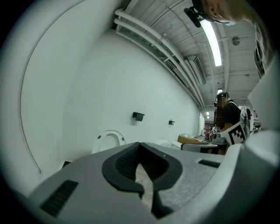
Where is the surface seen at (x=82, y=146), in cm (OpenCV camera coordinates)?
(-83.3, 51.4, 70.3)

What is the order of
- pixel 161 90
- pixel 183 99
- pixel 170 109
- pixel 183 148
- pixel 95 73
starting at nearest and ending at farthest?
pixel 183 148 < pixel 95 73 < pixel 161 90 < pixel 170 109 < pixel 183 99

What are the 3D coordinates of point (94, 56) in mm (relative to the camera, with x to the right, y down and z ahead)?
(-701, -847, 719)

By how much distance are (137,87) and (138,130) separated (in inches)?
31.46

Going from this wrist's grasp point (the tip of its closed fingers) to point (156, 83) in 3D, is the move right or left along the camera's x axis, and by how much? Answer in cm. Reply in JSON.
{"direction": "right", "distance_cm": 38.8}

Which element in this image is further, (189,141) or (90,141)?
(189,141)

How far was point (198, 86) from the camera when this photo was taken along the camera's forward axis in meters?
2.037

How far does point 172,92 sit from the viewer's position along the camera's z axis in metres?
1.807

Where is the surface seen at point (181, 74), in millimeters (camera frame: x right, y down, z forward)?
(1343, -1188, 1758)

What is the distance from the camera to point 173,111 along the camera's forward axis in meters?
1.858

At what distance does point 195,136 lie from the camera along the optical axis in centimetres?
403.4

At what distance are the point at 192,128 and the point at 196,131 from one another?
1.382 metres

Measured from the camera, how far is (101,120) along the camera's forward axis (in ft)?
2.840

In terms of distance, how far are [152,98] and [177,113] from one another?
125.9 centimetres

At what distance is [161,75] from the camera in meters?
1.525

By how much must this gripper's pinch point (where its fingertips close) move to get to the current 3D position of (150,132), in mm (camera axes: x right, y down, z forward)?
(232, 424, 1273)

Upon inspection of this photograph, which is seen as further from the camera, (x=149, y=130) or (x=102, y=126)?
(x=149, y=130)

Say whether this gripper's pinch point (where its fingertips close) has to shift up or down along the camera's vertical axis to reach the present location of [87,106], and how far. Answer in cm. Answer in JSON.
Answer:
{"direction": "up", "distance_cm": 11.3}

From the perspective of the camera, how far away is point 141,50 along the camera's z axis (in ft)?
3.872

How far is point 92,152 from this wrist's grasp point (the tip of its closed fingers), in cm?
72.6

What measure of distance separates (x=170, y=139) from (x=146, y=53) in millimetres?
2467

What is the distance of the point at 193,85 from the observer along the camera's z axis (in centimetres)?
204.1

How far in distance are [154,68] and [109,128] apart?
158.2cm

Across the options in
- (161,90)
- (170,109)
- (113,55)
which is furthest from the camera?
(170,109)

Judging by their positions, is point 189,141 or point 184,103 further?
point 184,103

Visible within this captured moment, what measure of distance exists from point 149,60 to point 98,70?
1113 mm

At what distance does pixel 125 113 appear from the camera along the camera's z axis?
1.065m
